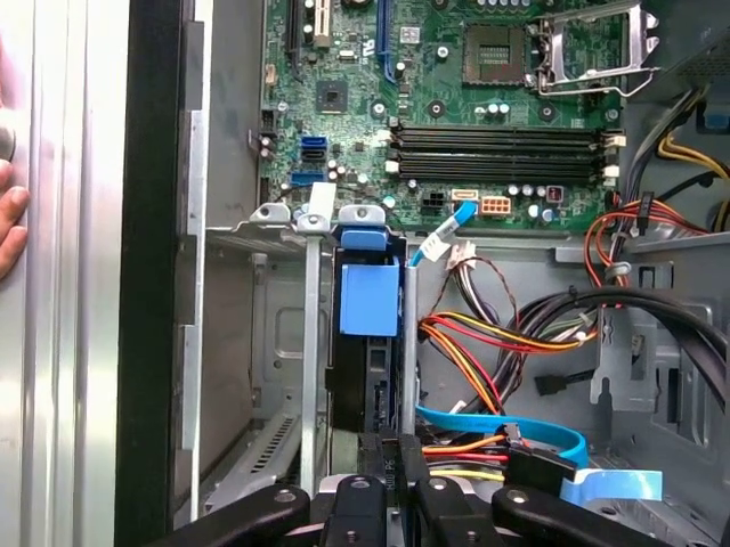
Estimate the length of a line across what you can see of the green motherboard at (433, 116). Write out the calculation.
True span ≈ 24.1 cm
Edges: (262, 116), (619, 116)
Apparent span = 619 - 262 = 357 px
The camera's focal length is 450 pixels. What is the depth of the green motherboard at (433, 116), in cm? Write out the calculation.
Distance from the camera = focal length * true span / apparent span = 450 * 24.1 / 357 = 30.4 cm
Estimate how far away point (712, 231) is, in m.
0.293
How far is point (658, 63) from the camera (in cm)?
27.6
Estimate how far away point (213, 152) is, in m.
0.236
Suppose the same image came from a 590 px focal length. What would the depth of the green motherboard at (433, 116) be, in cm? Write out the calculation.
Distance from the camera = focal length * true span / apparent span = 590 * 24.1 / 357 = 39.8 cm
